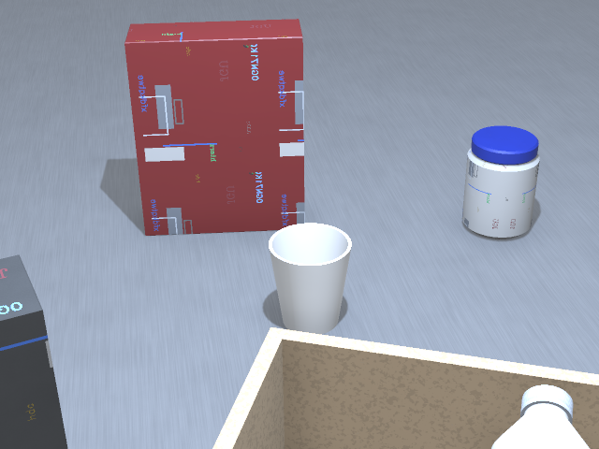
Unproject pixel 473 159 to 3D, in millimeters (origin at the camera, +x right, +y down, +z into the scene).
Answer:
(176, -66, 943)

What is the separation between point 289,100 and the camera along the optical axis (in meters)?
0.92

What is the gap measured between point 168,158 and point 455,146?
401 mm

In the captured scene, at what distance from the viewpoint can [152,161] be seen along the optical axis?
0.94 metres

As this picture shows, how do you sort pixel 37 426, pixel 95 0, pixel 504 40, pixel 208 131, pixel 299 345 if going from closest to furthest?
pixel 37 426 < pixel 299 345 < pixel 208 131 < pixel 504 40 < pixel 95 0

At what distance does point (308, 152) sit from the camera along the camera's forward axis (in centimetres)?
115.7

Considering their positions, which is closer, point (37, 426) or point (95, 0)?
point (37, 426)

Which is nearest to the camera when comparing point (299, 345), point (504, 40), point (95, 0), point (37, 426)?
point (37, 426)

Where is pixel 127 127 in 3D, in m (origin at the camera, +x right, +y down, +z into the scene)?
(-0.227, -0.128, 1.229)

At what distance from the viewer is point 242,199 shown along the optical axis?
967mm

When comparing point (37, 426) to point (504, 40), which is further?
point (504, 40)

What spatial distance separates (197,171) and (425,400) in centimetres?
41.6

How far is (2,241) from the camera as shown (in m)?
0.97

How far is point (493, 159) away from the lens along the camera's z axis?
0.92 m

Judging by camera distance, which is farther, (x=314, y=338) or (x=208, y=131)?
(x=208, y=131)

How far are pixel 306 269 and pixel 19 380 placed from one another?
12.43 inches

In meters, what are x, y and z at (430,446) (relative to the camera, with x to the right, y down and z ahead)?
(0.090, 0.153, 0.637)

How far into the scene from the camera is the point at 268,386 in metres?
0.60

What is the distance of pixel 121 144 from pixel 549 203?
1.749 feet

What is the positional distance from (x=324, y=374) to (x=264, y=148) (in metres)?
0.36

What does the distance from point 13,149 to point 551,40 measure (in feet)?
2.85

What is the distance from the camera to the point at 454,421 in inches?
24.45

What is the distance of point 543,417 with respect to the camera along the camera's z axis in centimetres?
52.5
